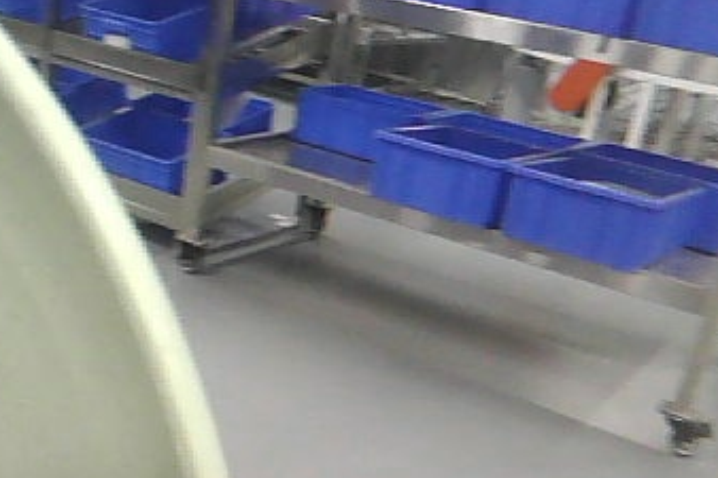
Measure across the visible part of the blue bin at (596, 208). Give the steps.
Physical size ≈ 42.8 cm
Edge pixels: (510, 185), (686, 233)
Apparent size = sqrt((686 - 510)^2 + (233 - 185)^2) = 182 px
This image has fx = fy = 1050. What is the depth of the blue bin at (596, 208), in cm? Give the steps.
Depth = focal length * physical size / apparent size = 1050 * 42.8 / 182 = 246.9 cm
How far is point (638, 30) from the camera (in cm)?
231.4
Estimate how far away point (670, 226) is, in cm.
238.6
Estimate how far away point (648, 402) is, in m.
2.59
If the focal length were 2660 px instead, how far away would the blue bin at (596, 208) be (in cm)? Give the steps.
Depth = focal length * physical size / apparent size = 2660 * 42.8 / 182 = 625.5 cm
